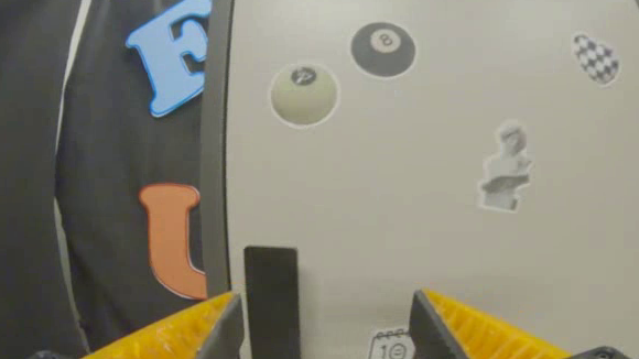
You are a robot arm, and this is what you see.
Q: By how much does the camera's distance to the spot at <71, 136> exceed its distance to the cabinet door at <450, 196>?
A: about 741 mm
Q: Do you think the spot at <278, 184> or the spot at <160, 89> is closer to the camera?
A: the spot at <278, 184>
Q: Measure the straight-line distance from the cabinet door at <450, 196> to the spot at <273, 180>.
A: about 109 mm
Q: checking depth order, the spot at <84, 155> or the spot at <380, 268> nearer the camera?
A: the spot at <380, 268>
Q: Let me know the depth of the spot at <470, 300>.
A: about 205 mm
Q: What's the distance from my viewpoint to the spot at <273, 180>?
A: about 223 mm
